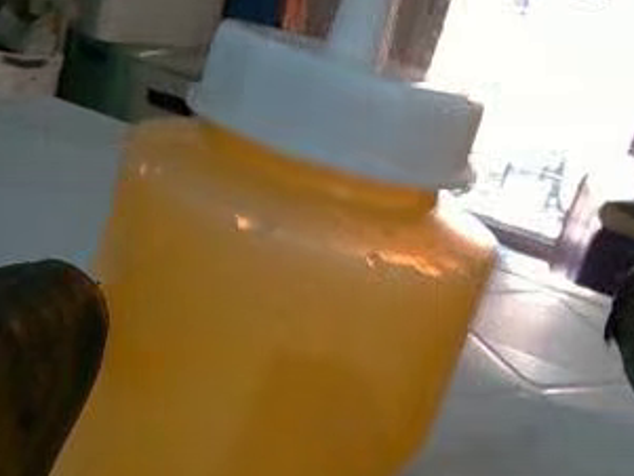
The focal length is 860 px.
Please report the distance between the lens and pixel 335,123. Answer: 4 in
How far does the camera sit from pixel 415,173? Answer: 4 in
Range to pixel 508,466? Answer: 14 in
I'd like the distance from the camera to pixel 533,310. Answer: 21 in
